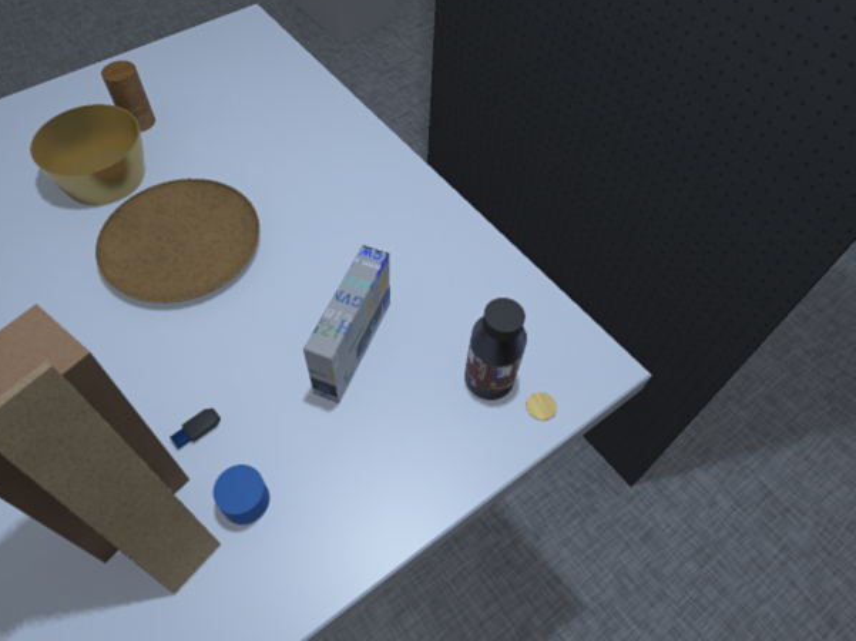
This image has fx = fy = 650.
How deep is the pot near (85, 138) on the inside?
Approx. 49 mm.

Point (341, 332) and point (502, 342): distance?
Approx. 120 mm.

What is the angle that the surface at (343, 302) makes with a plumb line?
Approx. 90°.

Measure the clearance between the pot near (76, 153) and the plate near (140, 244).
Approx. 13 mm.

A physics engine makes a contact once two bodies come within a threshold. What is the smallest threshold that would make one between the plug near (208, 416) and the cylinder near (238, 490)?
Approx. 46 mm.

